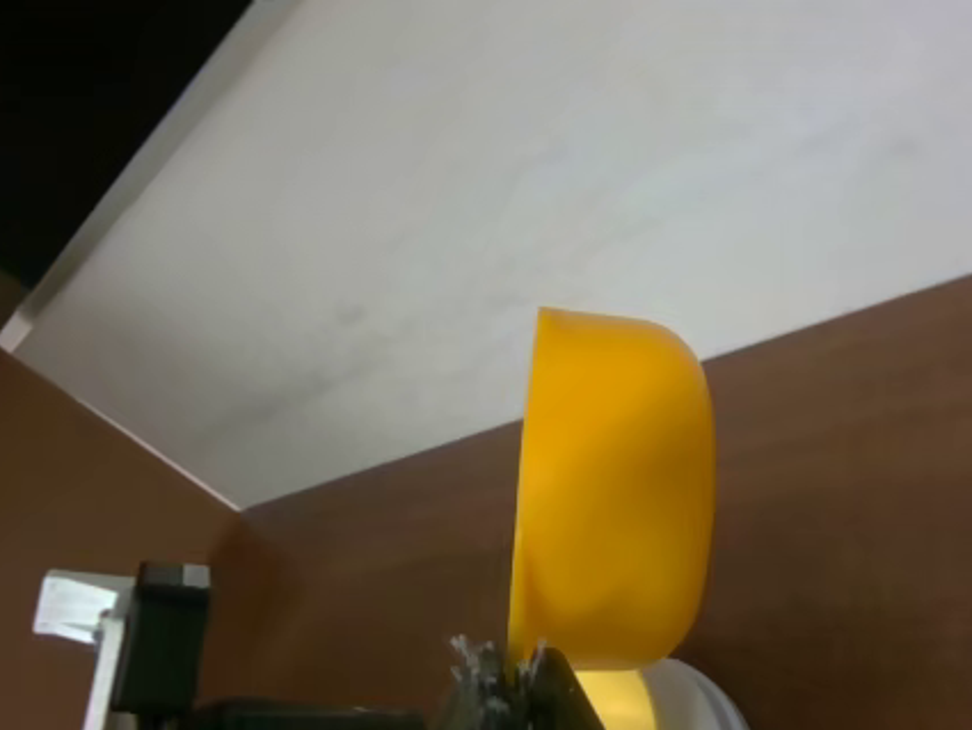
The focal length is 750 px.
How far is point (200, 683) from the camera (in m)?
0.786
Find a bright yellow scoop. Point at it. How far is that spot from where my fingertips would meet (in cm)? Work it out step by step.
Where the fingertips would meet: at (525, 683), depth ≈ 9.5 cm
Bright yellow scoop: at (616, 477), depth ≈ 10.7 cm
Forward = object depth - fingertip depth = 10.7 - 9.5 = 1.2 cm
Right of the fingertips ≈ 1.3 cm
Down from the fingertips ≈ -2.5 cm
Distance = sqrt(forward^2 + right^2 + down^2) = sqrt(1.2^2 + 1.3^2 + (-2.5)^2) = 3.1 cm
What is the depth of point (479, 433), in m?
0.747
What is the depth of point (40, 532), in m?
0.913
